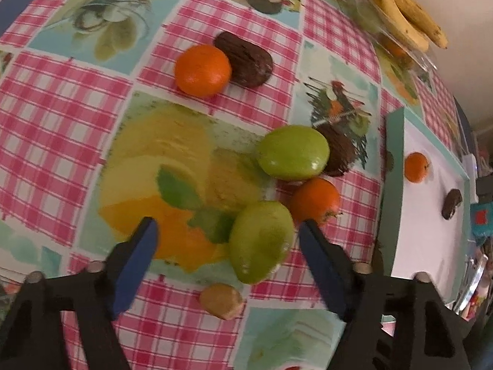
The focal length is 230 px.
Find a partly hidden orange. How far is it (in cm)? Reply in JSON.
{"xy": [202, 69], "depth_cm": 14.1}
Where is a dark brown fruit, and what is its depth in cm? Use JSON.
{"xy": [251, 61], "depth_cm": 15.4}
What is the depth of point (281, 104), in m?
0.186
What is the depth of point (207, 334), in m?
0.125
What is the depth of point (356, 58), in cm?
23.3
